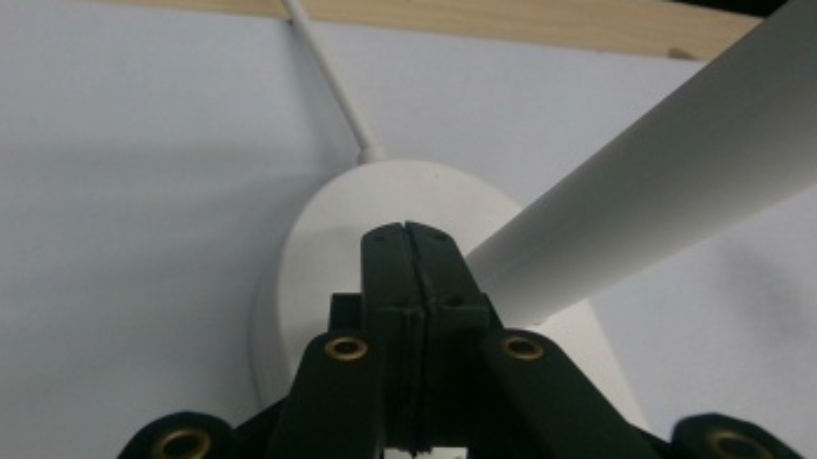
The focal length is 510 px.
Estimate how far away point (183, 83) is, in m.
0.174
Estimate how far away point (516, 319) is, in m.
0.095
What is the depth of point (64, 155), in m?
0.146
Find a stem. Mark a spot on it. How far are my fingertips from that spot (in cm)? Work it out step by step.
Where the fingertips would meet: pixel (399, 268), depth ≈ 11.4 cm
Stem: pixel (682, 176), depth ≈ 7.3 cm
Ahead = object depth - fingertip depth = 7.3 - 11.4 = -4.1 cm
Right of the fingertips ≈ 3.8 cm
Down from the fingertips ≈ -1.6 cm
Total distance = √(ahead² + right² + down²) = √((-4.1)² + 3.8² + (-1.6)²) = 5.8 cm
